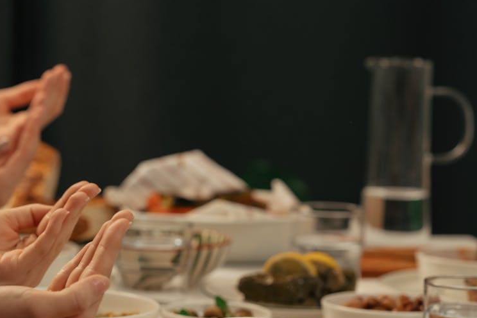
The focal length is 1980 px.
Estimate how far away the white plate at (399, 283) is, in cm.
228.2
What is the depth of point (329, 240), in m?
2.278
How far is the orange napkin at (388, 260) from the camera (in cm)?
249.5
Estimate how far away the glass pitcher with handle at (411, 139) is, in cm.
267.9
